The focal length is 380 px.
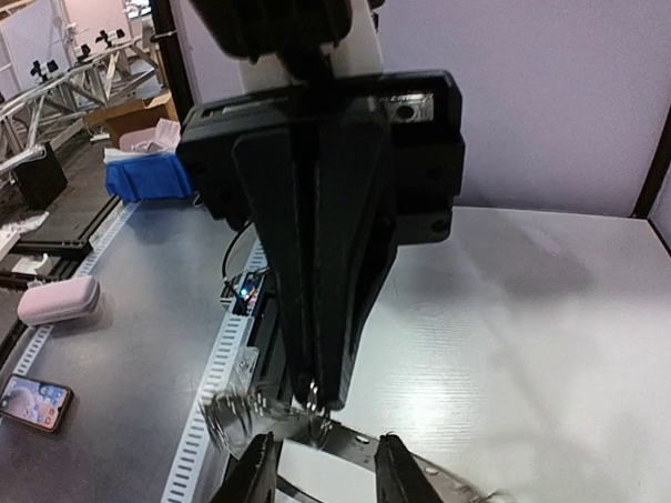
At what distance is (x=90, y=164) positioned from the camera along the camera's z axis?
2955 mm

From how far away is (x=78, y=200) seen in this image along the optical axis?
8.115 feet

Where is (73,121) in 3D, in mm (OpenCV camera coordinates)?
(-2997, -1512, 3485)

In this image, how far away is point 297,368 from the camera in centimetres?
9.4

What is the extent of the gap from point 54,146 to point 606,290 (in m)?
4.15

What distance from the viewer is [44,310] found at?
525 millimetres

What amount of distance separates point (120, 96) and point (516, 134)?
447.1 cm

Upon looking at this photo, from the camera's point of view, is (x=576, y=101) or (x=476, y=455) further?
(x=576, y=101)

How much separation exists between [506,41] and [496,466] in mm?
644

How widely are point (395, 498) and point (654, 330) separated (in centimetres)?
64.1

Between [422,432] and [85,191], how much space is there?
3.09 metres

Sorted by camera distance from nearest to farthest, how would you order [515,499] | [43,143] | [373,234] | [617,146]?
1. [373,234]
2. [515,499]
3. [617,146]
4. [43,143]

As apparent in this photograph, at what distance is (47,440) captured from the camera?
1.264ft

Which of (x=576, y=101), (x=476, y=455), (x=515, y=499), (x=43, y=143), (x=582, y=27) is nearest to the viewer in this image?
(x=515, y=499)

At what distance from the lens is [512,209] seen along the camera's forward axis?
0.76 meters

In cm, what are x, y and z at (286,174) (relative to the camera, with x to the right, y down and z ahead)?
(-1.4, -2.2, 10.8)

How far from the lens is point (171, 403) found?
44.1 centimetres

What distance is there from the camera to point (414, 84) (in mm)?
122

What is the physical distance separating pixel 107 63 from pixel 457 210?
469.6 centimetres

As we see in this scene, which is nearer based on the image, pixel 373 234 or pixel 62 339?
pixel 373 234

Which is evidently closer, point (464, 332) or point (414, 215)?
point (414, 215)

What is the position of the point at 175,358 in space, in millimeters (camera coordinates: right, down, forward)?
(-227, 151, 495)

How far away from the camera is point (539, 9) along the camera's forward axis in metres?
0.50
